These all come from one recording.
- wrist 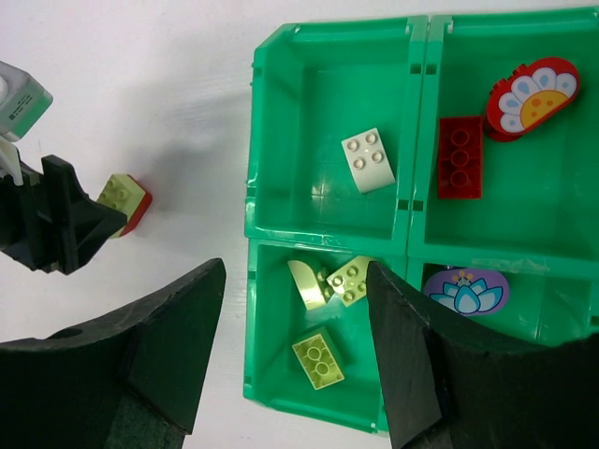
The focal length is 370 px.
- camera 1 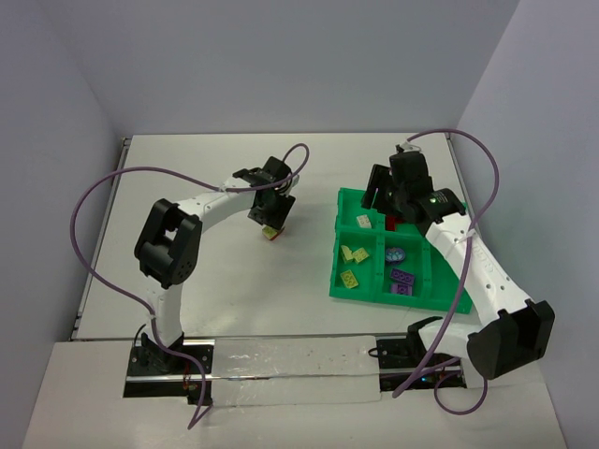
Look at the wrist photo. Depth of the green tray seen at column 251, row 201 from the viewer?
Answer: Roughly 273 millimetres
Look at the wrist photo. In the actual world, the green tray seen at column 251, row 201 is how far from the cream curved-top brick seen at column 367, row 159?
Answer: Roughly 102 millimetres
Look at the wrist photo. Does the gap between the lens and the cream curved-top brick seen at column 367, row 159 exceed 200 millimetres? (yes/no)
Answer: Yes
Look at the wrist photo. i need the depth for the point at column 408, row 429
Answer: Roughly 86 millimetres
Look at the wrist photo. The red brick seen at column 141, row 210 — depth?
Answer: Roughly 387 millimetres
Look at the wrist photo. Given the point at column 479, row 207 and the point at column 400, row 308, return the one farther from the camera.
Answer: The point at column 479, row 207
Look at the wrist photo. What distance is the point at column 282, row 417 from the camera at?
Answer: Roughly 376 millimetres
